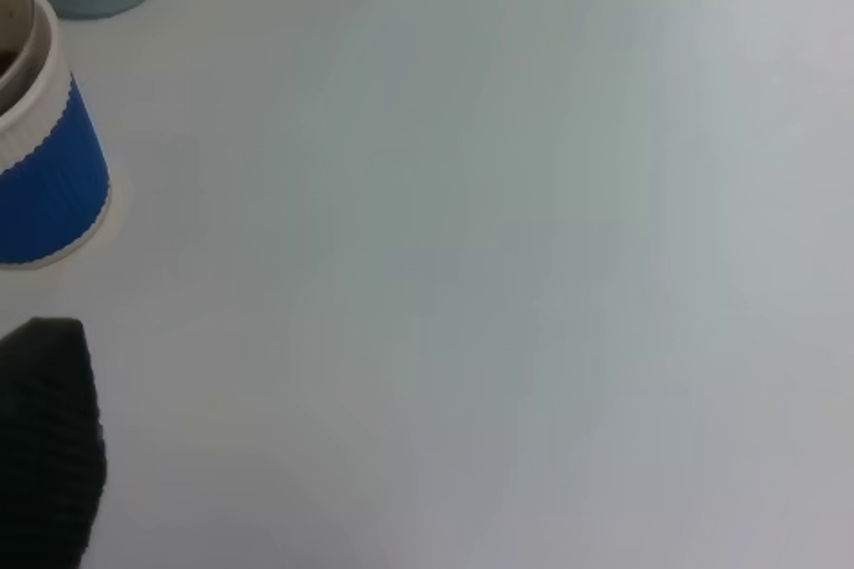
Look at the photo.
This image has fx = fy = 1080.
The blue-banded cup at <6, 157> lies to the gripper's left.
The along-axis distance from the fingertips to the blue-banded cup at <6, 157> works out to 20.4 cm.
